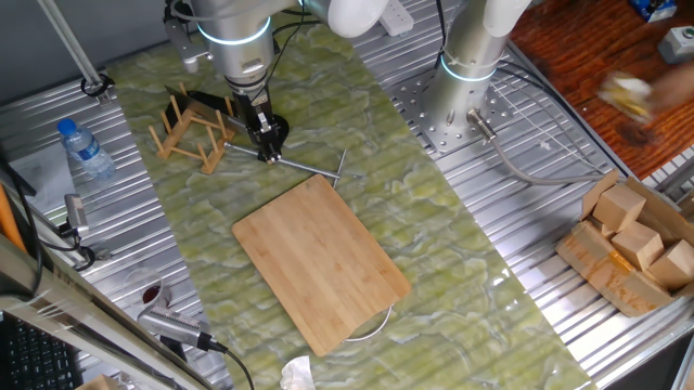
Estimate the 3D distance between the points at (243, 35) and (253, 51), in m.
0.04
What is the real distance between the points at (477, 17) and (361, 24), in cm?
39.1
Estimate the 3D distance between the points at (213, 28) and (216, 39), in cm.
3.0
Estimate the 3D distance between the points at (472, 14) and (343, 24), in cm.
42.4
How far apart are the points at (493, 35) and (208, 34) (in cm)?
56.3
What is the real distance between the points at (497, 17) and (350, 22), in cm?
40.9
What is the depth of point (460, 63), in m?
1.05
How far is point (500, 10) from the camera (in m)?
0.90
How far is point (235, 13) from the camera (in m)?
0.63
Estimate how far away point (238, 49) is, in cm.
68.8
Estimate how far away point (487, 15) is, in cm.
91.6
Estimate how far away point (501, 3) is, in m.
0.88
